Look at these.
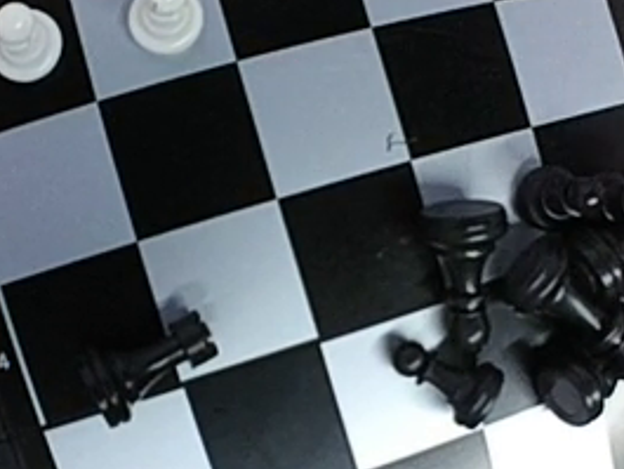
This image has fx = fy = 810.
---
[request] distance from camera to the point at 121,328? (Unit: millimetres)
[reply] 170 millimetres.
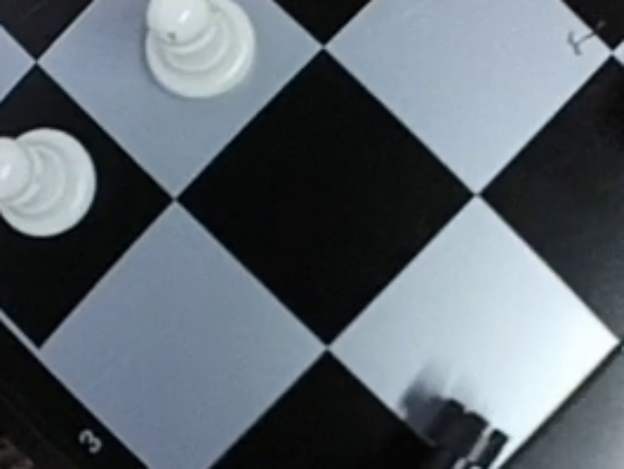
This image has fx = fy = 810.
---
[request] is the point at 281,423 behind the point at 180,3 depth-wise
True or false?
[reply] True.
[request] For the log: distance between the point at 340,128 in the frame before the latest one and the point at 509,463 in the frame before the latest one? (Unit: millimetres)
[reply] 89 millimetres.
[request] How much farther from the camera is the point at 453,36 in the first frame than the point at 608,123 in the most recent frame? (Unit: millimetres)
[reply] 66 millimetres.
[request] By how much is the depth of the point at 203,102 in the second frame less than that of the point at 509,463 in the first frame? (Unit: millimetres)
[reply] 66 millimetres.
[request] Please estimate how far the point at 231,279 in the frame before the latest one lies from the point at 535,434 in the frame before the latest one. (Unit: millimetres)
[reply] 82 millimetres.
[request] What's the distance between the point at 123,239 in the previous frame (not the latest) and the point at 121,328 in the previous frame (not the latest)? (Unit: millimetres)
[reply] 19 millimetres.
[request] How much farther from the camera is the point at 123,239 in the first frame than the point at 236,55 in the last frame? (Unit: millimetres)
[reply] 56 millimetres.
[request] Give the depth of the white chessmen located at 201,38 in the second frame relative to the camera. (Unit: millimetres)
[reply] 106 millimetres.
